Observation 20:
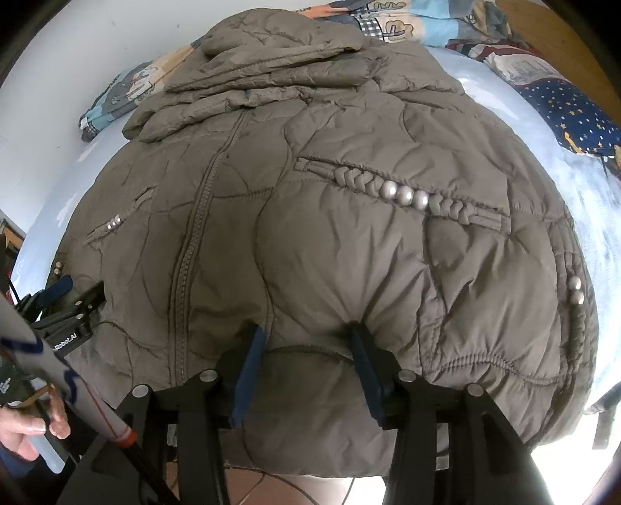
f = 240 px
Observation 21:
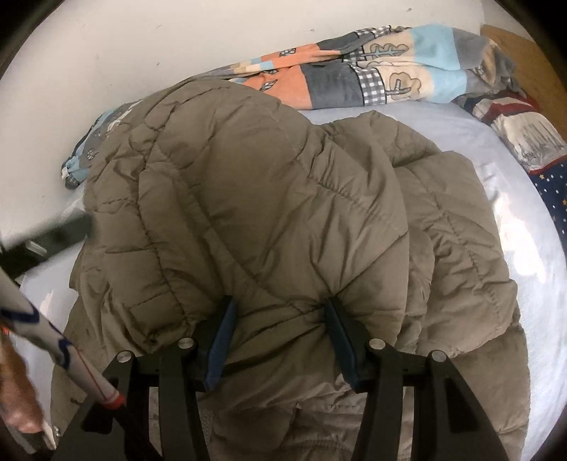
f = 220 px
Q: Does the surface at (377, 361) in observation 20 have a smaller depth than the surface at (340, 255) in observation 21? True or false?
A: True
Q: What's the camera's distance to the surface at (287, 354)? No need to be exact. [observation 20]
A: 12 cm
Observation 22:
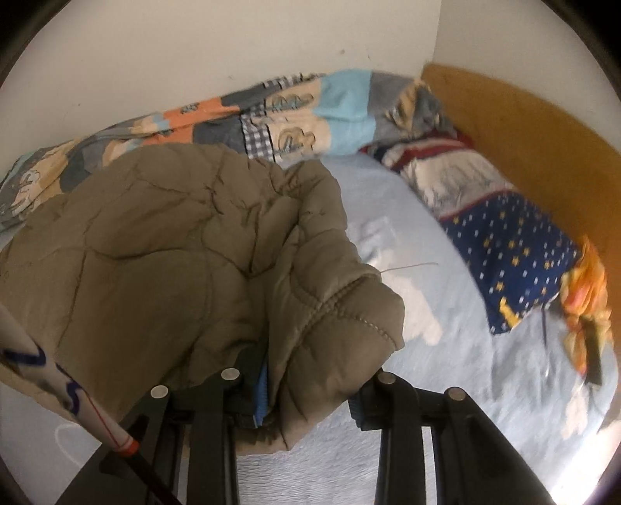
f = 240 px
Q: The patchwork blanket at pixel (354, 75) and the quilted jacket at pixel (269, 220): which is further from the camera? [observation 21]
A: The patchwork blanket
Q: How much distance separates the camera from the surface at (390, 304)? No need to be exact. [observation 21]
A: 10 cm
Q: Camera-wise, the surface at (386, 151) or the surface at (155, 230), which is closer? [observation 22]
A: The surface at (155, 230)
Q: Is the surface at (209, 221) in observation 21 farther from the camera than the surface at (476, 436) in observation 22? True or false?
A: True
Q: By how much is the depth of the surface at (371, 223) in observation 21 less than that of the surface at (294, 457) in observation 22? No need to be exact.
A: 4 cm
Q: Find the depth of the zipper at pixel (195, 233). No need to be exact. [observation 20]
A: 15 cm
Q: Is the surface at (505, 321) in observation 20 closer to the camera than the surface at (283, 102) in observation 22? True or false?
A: True
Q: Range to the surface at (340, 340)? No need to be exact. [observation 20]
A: 11 cm
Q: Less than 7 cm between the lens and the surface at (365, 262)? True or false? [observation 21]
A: False
